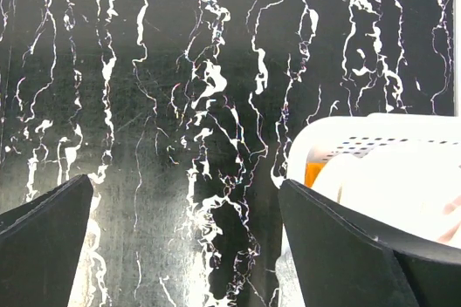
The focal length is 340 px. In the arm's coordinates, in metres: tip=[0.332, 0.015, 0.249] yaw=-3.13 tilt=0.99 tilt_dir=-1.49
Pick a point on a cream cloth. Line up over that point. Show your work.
Cream cloth: pixel (400, 187)
Spot straight below the gripper: (204, 184)
Offset right in the image ≈ 0.162 m
Offset up in the image ≈ -0.003 m
Image right, in the arm's axes = (cos(yaw), sin(yaw)) = (cos(-3.13), sin(-3.13)) = (-1.000, -0.012)
Image up, in the arm's axes = (-sin(yaw), cos(yaw)) = (0.012, -1.000)
Move = offset right × image right + offset up × image up = 0.162 × (-1.000, -0.012) + (-0.003) × (0.012, -1.000) = (-0.162, 0.001) m
Target = tip + move = (0.332, 0.015) + (-0.162, 0.001) = (0.170, 0.016) m
Distance to move = √((-0.162)² + 0.001²) = 0.162 m
Lined up to begin with (within 0.02 m)? 0.162 ≥ 0.02, so no
